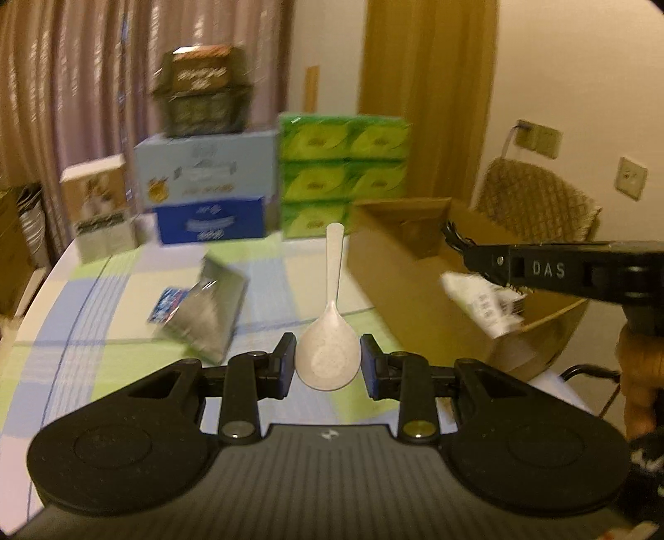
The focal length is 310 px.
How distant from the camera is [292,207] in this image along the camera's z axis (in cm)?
59.6

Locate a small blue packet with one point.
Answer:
[168,305]

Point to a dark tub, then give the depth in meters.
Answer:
(203, 92), 0.442 meters

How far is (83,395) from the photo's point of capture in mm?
260

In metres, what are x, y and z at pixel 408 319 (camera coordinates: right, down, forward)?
(0.094, 0.065, 0.358)

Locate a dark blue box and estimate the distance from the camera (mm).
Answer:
(212, 222), 576 mm

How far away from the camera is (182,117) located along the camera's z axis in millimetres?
464

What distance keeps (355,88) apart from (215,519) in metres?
0.867

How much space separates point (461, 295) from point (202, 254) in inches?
17.89

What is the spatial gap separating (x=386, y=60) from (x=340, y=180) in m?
0.409

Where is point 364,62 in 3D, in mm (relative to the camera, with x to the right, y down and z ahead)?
(91, -521, 670)

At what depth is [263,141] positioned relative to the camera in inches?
20.59

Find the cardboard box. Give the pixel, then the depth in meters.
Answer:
[415, 266], 0.329 meters

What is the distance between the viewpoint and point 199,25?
1.031 meters

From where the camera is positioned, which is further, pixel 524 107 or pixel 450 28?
pixel 524 107

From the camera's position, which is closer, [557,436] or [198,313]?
[557,436]

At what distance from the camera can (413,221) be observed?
1.764 ft

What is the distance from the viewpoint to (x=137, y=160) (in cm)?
46.3

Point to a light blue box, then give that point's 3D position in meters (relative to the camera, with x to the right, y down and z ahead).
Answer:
(208, 170), at (-0.224, -0.174, 0.521)

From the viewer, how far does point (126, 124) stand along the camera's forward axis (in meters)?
1.106

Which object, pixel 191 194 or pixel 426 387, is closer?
pixel 426 387

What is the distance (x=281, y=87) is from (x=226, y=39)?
0.378m

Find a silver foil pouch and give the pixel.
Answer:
(208, 311)
